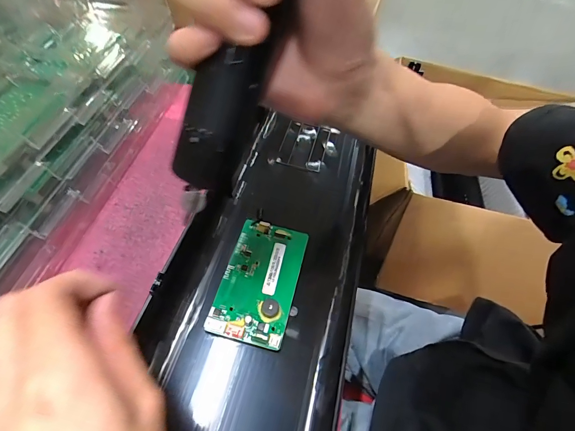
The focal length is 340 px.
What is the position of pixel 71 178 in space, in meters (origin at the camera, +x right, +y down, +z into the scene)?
(-0.186, -0.032, 0.293)

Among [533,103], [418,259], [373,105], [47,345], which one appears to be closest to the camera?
[47,345]

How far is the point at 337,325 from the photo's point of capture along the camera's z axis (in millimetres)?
272

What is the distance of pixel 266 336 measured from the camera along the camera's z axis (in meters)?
0.25

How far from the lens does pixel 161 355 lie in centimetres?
25.0

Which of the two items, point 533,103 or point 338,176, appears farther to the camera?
point 533,103

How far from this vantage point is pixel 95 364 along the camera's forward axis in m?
0.13

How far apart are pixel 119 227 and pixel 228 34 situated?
0.24 metres

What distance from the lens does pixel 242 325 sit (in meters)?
0.26

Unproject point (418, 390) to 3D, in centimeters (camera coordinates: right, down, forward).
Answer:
(16.3, 21.7, 42.3)

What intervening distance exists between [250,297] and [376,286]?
0.59 m

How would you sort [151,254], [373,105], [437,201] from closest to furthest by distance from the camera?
1. [373,105]
2. [151,254]
3. [437,201]

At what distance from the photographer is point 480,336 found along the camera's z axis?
0.46 metres

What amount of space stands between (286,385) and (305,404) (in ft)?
0.08

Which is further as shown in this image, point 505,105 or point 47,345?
point 505,105

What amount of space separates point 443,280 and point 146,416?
74.0 cm

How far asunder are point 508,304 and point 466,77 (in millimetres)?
628

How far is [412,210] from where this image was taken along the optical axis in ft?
2.33

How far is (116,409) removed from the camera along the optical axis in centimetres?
13.3

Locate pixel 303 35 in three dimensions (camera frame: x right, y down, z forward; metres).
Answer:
(0.008, -0.089, 0.169)

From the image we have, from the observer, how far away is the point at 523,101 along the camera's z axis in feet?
3.25

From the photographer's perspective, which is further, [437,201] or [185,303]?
[437,201]

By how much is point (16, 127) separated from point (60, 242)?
10.2 cm
